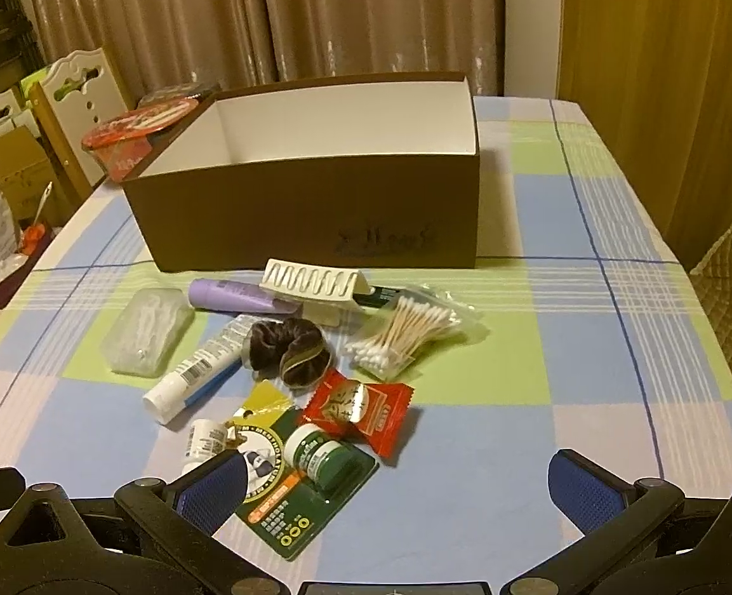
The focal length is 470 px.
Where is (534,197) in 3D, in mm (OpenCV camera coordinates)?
(192, -117, 514)

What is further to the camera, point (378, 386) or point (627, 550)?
point (378, 386)

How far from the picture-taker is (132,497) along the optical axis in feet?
0.254

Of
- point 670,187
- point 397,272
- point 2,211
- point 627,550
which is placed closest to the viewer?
point 627,550

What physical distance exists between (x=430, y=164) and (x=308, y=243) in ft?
0.458

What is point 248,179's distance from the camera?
0.399m

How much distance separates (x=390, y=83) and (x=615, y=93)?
477 mm

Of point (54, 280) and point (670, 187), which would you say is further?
point (670, 187)

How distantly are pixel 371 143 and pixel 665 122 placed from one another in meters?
0.599

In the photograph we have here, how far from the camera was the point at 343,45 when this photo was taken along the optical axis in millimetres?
1530

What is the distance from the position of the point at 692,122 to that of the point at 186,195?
0.898 m

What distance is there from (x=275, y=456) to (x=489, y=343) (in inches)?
7.20

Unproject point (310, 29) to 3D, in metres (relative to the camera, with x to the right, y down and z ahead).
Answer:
(-0.211, -0.974, 1.519)

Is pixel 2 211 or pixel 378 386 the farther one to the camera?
pixel 2 211

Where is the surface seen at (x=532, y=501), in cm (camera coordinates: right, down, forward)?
(10.3, 12.6, 26.2)

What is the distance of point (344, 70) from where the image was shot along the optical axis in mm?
1592

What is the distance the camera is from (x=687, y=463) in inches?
10.07

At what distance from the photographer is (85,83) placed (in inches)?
44.82

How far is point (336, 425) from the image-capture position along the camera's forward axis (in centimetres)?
30.2

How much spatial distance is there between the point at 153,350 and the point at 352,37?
149.8cm

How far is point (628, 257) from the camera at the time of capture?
42.2 centimetres

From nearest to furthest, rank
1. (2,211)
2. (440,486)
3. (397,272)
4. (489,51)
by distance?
(440,486), (397,272), (2,211), (489,51)

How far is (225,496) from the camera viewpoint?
107 millimetres
